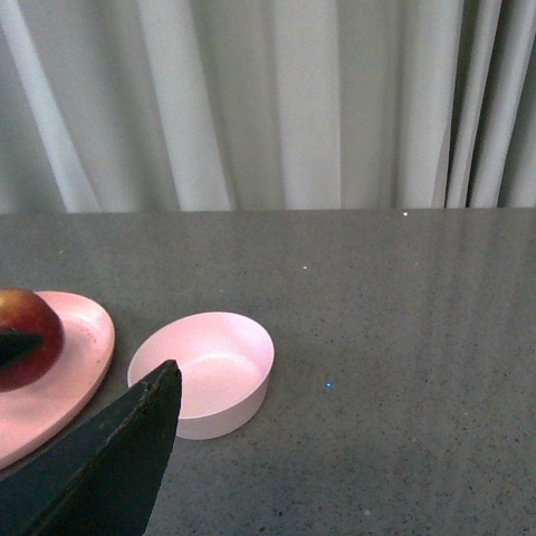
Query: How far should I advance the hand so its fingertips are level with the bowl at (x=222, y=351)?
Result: 262 mm
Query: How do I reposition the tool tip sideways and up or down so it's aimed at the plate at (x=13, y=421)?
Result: Left 273 mm, down 223 mm
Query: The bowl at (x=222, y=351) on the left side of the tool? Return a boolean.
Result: True
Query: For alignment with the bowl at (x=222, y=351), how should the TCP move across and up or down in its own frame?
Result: Left 112 mm, down 214 mm
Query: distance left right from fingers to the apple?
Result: Left 268 mm
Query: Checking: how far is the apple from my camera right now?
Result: 369 mm
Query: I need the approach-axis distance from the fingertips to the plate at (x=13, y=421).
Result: 181 mm
